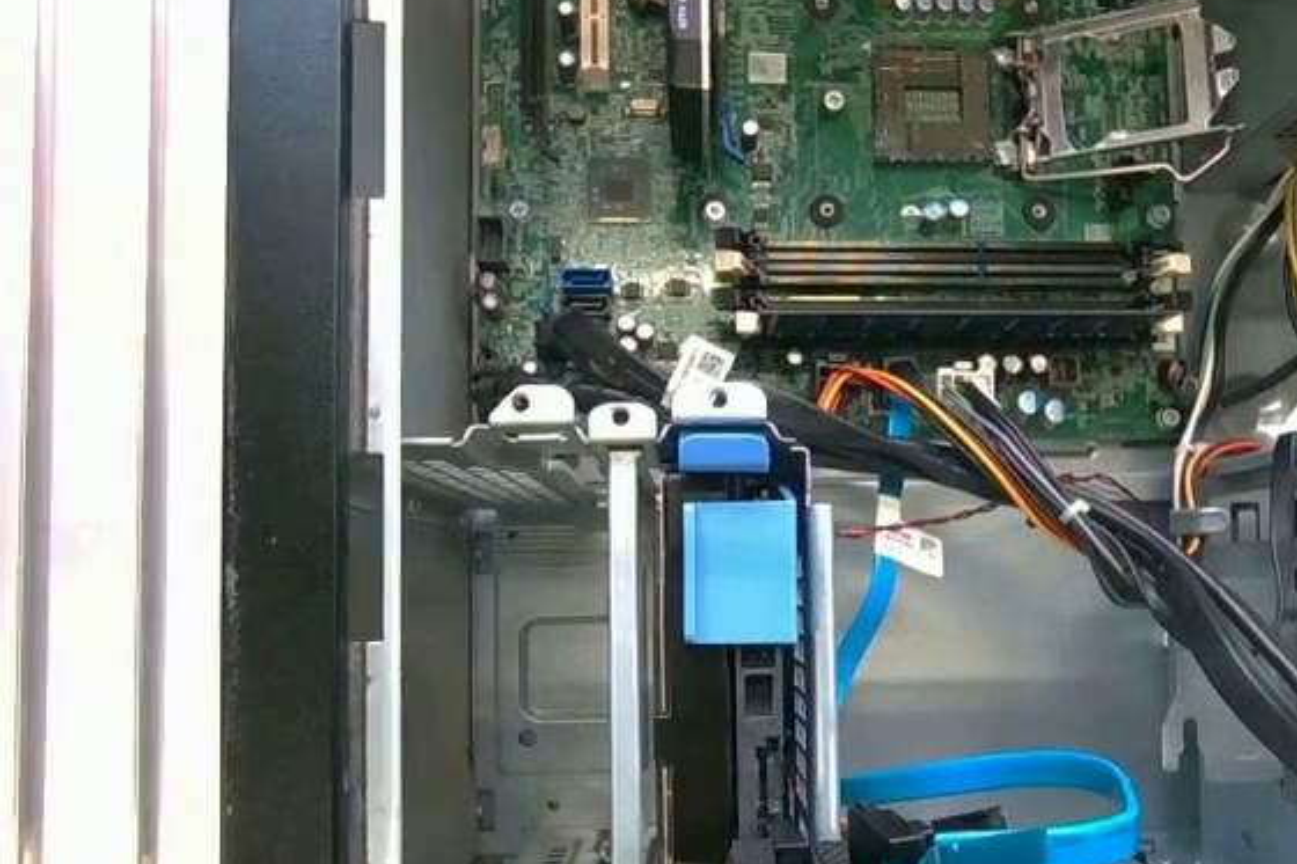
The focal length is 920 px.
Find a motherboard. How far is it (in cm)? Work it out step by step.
Pixel: (749, 158)
Endpoints: (480, 202), (1175, 202)
Size in pixels = 1175 - 480 = 695 px
Physical size ≈ 24.2 cm
Depth = focal length * physical size / size in pixels = 920 * 24.2 / 695 = 32.0 cm
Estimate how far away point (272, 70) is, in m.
0.151
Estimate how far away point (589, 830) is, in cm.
31.2
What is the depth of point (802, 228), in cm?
31.6
